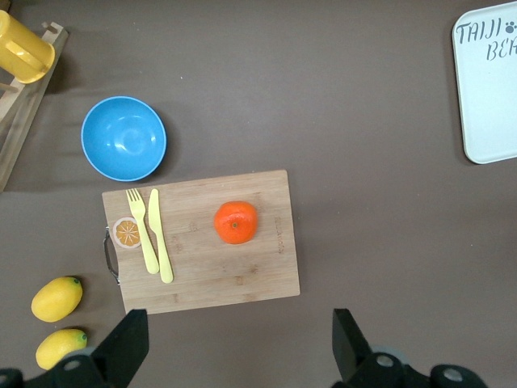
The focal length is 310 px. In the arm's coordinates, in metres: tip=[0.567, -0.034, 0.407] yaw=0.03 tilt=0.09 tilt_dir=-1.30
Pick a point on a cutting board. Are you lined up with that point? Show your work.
Cutting board: pixel (218, 272)
Where the gripper would land: (250, 194)
Error right in the picture: about -0.063 m
Error up in the picture: about -0.144 m
Picture right, in the arm's axes = (cos(yaw), sin(yaw)) = (cos(0.03), sin(0.03)) = (1.000, 0.030)
Picture up, in the arm's axes = (-sin(yaw), cos(yaw)) = (-0.030, 1.000)
Move = error right * picture right + error up * picture up = -0.063 * (1.000, 0.030) + (-0.144) * (-0.030, 1.000) = (-0.059, -0.146) m
Goal = tip + move = (0.567, -0.034) + (-0.059, -0.146) = (0.508, -0.180) m
Length of the move = sqrt((-0.059)^2 + (-0.146)^2) = 0.157 m
Lined up (within 0.02 m)? 0.157 >= 0.02, so no
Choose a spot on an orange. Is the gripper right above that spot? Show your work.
Orange: pixel (236, 217)
Where the gripper would land: (250, 194)
Error right in the picture: about -0.023 m
Error up in the picture: about -0.027 m
Picture right, in the arm's axes = (cos(yaw), sin(yaw)) = (cos(0.03), sin(0.03)) = (1.000, 0.030)
Picture up, in the arm's axes = (-sin(yaw), cos(yaw)) = (-0.030, 1.000)
Move = error right * picture right + error up * picture up = -0.023 * (1.000, 0.030) + (-0.027) * (-0.030, 1.000) = (-0.022, -0.028) m
Goal = tip + move = (0.567, -0.034) + (-0.022, -0.028) = (0.545, -0.062) m
Length of the move = sqrt((-0.022)^2 + (-0.028)^2) = 0.036 m
Lined up (within 0.02 m)? 0.036 >= 0.02, so no
